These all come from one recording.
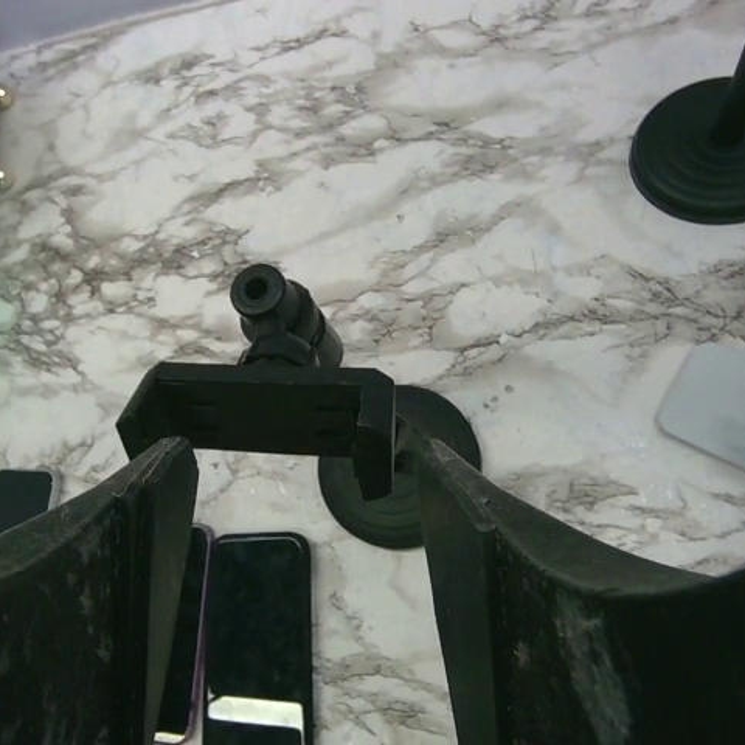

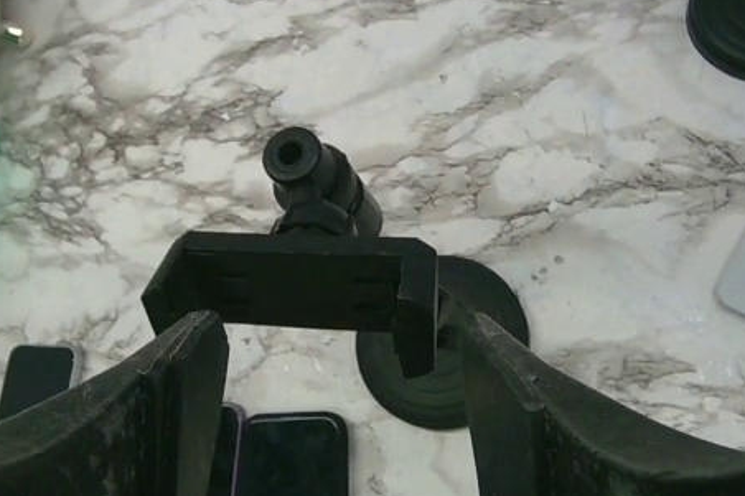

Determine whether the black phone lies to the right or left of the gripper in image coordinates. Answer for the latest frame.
left
